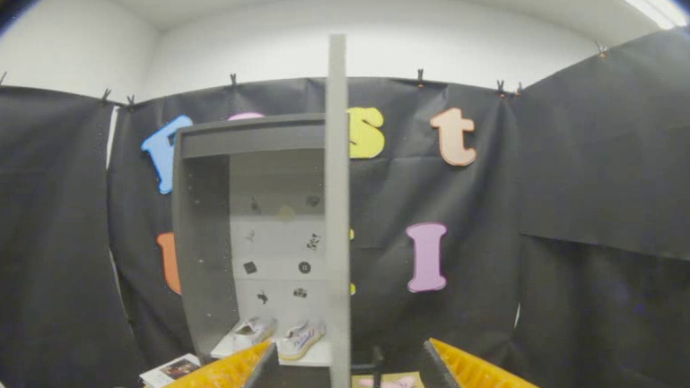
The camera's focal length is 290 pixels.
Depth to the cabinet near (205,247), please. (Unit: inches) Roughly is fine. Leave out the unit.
26
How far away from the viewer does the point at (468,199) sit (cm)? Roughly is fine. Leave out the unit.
116
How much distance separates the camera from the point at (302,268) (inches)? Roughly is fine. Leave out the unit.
33
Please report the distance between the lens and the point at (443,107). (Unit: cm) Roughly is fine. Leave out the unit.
122
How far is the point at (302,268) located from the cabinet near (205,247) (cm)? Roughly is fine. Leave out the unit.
30
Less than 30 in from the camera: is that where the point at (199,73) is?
No
